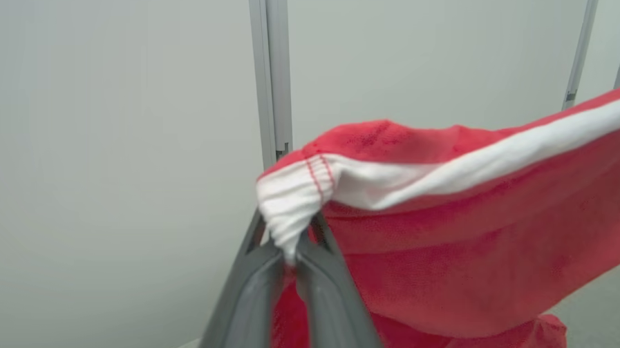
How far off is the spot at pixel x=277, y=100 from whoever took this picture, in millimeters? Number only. 648
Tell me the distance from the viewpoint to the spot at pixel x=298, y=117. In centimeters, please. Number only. 68.3
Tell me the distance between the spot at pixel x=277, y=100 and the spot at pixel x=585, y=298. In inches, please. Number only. 23.0
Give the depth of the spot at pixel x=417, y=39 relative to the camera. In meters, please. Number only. 0.776
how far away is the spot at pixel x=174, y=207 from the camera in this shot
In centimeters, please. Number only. 59.5
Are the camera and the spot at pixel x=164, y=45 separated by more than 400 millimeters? yes
